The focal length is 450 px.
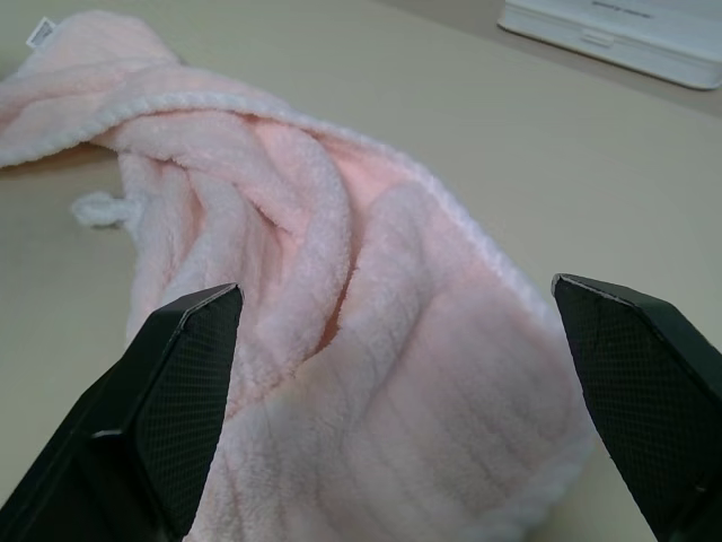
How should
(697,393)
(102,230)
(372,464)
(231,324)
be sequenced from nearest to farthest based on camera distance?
(697,393) < (231,324) < (372,464) < (102,230)

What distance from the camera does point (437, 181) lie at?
0.727ft

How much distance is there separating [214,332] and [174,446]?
0.024m

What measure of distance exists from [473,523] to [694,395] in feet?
0.290

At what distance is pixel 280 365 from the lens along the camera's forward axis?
0.145 metres

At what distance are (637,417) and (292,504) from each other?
9.3cm

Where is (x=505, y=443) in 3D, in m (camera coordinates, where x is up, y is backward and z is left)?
(-0.056, -0.144, -0.049)

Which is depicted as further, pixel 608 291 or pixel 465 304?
pixel 465 304

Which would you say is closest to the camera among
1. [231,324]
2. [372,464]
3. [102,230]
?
[231,324]

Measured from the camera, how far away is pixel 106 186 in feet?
0.727

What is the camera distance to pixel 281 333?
15.2 centimetres

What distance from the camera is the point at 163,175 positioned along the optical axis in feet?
0.730

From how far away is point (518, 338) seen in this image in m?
0.170

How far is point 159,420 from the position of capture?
6.2 centimetres

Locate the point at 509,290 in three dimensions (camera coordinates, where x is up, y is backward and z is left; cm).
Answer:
(-0.8, -18.6, -6.4)

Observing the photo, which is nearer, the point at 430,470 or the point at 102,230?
the point at 430,470

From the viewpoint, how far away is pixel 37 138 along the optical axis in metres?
0.228

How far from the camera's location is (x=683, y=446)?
6.2 cm

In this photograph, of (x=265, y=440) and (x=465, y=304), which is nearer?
(x=265, y=440)

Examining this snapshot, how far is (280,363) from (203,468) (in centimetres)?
7.1

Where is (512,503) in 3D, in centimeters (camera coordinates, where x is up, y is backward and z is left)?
(-6.9, -13.1, -4.7)

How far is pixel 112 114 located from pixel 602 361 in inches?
9.28

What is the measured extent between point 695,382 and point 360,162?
18.4 centimetres
